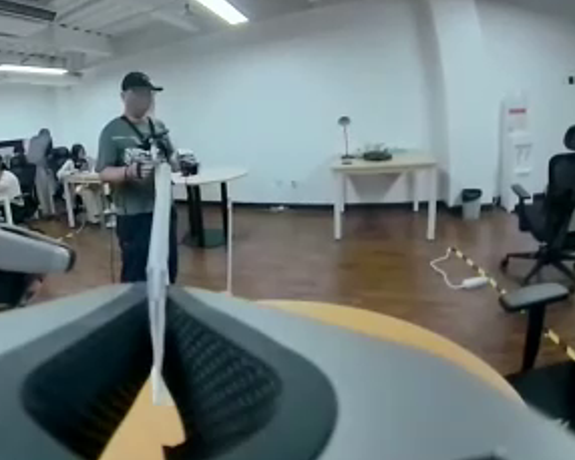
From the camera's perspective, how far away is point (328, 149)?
3.997m

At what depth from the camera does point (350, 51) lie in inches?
137.35

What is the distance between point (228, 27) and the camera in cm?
350.4

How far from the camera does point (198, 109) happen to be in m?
4.011

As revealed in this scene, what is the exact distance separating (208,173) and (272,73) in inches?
66.20

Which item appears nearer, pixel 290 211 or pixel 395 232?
pixel 395 232

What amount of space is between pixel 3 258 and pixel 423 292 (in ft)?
8.519

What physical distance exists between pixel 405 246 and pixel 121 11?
171.99 inches

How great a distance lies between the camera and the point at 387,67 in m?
3.519

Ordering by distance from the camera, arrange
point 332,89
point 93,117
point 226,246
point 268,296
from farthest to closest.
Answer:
1. point 93,117
2. point 332,89
3. point 226,246
4. point 268,296

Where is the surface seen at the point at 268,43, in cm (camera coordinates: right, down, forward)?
(-9.7, -238.1, 354.4)

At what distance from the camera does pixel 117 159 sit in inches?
55.48

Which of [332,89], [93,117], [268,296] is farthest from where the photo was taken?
[93,117]

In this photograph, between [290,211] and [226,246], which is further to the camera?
[290,211]

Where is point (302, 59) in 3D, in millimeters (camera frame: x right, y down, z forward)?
(319, -2098, 3586)

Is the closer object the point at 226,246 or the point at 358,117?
the point at 226,246

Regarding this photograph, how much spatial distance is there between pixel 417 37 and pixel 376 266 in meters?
2.662

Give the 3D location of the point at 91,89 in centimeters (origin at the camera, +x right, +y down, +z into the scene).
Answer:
(-332.8, -236.8, 411.5)

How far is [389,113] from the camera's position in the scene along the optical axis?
146.87 inches

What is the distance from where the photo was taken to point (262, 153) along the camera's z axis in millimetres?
4138

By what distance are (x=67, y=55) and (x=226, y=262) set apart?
4753mm

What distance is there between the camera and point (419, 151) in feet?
12.247

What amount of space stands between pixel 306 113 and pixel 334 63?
726mm
